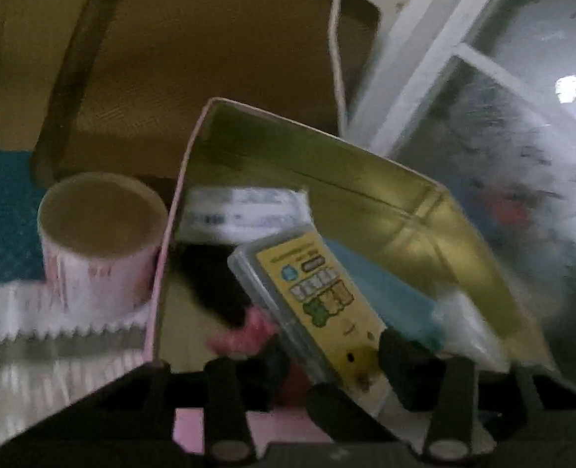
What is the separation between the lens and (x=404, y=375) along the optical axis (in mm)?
101

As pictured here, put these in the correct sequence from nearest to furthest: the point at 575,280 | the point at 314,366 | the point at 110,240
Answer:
the point at 314,366 < the point at 110,240 < the point at 575,280

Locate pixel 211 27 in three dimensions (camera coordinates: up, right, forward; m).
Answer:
(0.212, -0.085, 0.336)

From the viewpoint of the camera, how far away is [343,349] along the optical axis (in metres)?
0.134

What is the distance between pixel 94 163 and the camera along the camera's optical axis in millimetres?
334

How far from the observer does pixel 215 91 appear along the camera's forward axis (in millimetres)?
389

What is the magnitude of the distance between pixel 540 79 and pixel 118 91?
499 mm

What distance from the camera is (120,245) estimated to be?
19.1 centimetres

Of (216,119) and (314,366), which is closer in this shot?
(314,366)

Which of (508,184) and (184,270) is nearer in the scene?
(184,270)

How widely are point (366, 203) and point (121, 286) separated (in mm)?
323

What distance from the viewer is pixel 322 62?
16.61 inches

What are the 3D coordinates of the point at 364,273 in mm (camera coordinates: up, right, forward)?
(-29, 55, 262)

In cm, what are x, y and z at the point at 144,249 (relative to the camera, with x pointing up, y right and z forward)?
(-0.8, -8.0, 19.6)

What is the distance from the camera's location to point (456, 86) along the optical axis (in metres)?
0.464

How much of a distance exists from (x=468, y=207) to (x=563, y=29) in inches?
11.55

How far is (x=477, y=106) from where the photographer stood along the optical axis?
443 mm

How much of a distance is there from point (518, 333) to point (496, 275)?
6.9cm

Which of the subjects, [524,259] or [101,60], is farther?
[524,259]

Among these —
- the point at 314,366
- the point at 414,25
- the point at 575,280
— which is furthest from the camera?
the point at 414,25

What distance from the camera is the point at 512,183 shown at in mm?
415

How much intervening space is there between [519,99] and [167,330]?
18.72 inches

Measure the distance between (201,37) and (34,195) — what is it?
0.222 metres
